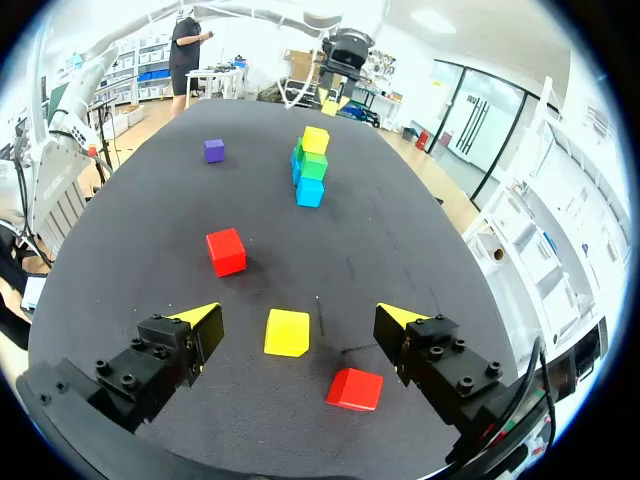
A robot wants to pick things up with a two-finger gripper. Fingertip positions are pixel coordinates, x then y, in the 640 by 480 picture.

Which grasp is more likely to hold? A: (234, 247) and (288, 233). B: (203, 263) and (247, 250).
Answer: B

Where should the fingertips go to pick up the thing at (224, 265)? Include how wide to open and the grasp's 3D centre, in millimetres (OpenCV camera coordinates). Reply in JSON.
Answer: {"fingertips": [[201, 266], [250, 251]], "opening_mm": 53, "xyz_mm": [-79, 25, 196]}

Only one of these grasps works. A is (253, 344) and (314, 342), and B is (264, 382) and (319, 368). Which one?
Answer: A

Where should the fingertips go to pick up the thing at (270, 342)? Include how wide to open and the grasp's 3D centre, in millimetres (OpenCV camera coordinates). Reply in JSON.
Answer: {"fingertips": [[253, 333], [314, 340]], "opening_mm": 51, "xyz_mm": [-18, 85, 157]}

